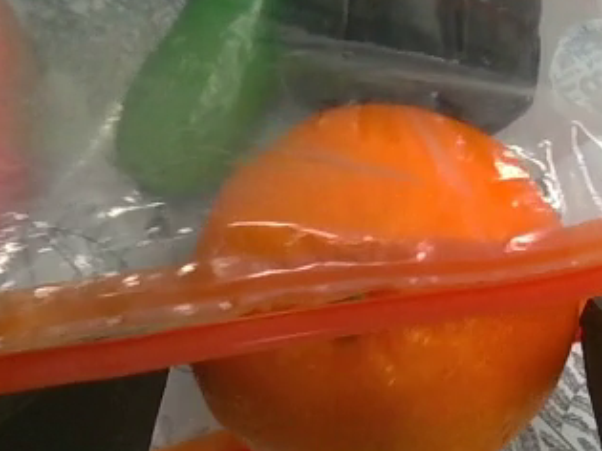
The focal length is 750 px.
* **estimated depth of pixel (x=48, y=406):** 10.0 centimeters
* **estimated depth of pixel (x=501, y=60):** 16.8 centimeters
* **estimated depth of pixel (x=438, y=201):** 12.1 centimeters
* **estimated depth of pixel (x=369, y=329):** 11.4 centimeters
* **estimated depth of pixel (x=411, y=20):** 16.7 centimeters
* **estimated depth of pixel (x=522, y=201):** 12.4 centimeters
